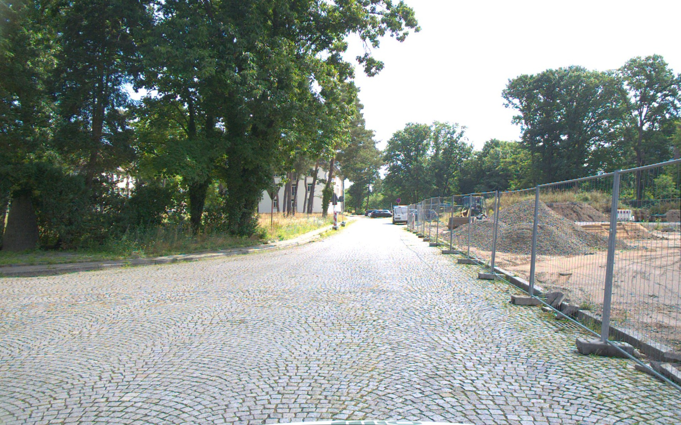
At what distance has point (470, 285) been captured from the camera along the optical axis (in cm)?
1189

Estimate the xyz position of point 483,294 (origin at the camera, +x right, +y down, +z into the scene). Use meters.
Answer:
(2.60, 1.55, 10.84)

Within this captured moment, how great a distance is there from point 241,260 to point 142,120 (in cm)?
1044

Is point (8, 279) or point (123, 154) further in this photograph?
point (123, 154)

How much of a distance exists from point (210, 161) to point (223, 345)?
69.7 ft

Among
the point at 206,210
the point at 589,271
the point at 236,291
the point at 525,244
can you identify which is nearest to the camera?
the point at 236,291

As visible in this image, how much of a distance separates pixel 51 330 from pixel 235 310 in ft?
8.40

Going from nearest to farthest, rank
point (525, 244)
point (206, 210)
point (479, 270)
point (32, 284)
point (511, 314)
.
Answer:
1. point (511, 314)
2. point (32, 284)
3. point (479, 270)
4. point (525, 244)
5. point (206, 210)

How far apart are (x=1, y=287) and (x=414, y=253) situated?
1228 centimetres

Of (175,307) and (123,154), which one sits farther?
(123,154)

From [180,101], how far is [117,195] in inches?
216

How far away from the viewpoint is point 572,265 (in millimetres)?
19330

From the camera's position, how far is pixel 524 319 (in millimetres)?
8448

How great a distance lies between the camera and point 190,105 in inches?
1063

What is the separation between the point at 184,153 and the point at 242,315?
1577 centimetres

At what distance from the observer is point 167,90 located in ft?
84.6

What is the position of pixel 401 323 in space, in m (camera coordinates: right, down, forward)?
(0.77, 1.52, 7.94)

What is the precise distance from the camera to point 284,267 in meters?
15.9

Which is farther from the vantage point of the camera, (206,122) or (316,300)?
(206,122)

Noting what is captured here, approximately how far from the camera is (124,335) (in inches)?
293

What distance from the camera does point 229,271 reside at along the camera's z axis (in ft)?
50.1

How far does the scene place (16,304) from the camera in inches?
404

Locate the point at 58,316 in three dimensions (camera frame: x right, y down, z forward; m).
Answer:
(-4.41, 1.57, 8.78)
